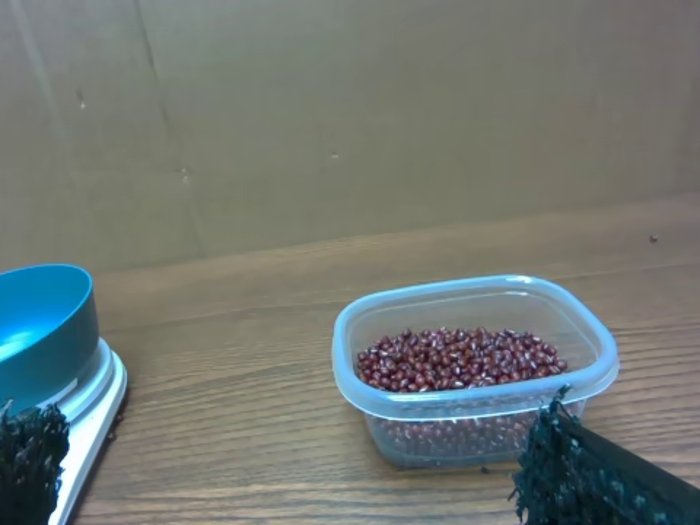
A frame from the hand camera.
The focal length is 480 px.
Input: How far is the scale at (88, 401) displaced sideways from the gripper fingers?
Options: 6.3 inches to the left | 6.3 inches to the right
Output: 6.3 inches to the left
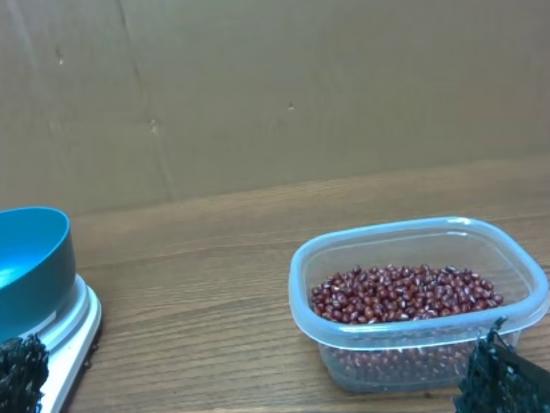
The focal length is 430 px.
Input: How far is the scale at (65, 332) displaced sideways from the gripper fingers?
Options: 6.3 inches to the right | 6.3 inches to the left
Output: 6.3 inches to the left
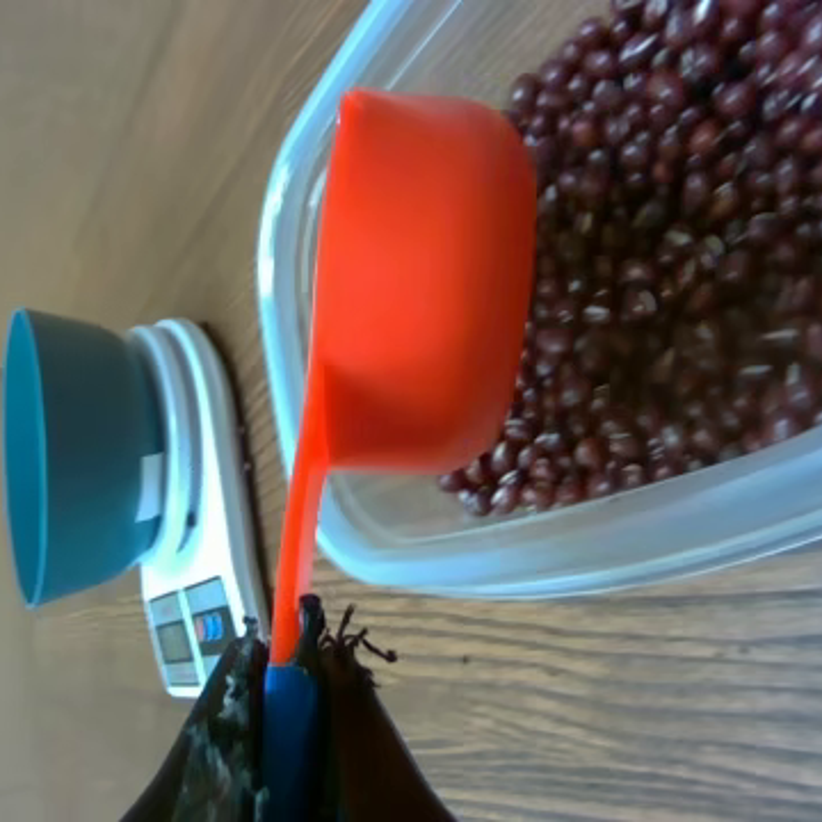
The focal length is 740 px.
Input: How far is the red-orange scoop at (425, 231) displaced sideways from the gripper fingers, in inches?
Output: 0.6 inches to the right
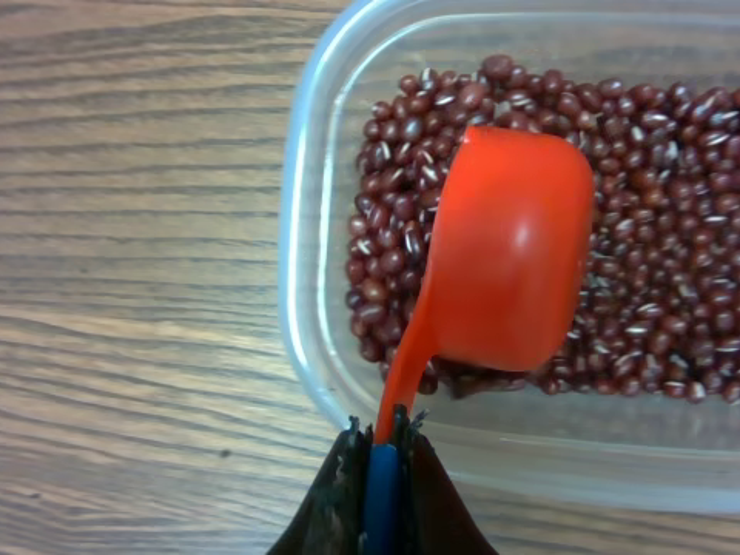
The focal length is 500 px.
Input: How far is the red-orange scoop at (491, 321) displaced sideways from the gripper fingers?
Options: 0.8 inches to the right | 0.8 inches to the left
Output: 0.8 inches to the right
